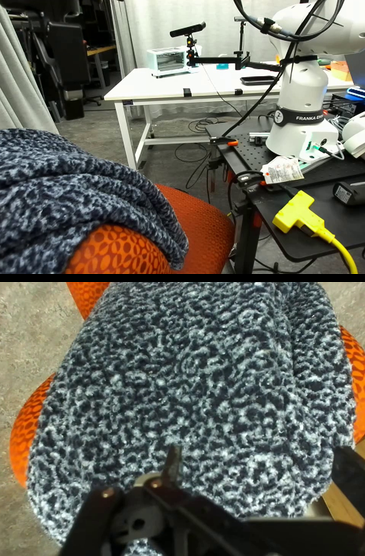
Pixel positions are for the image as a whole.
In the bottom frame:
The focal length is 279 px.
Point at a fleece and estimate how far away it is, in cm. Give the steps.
Location: (204, 376)
Endpoints: (39, 419), (351, 382)
Size in the image = sqrt((351 - 39)**2 + (419 - 382)**2) = 314 px
Real size ~ 29.4 cm
Distance = focal length * real size / size in the image = 279 * 29.4 / 314 = 26.1 cm
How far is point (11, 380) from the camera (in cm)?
127.1
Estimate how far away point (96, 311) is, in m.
0.333
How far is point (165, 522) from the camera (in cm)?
11.7
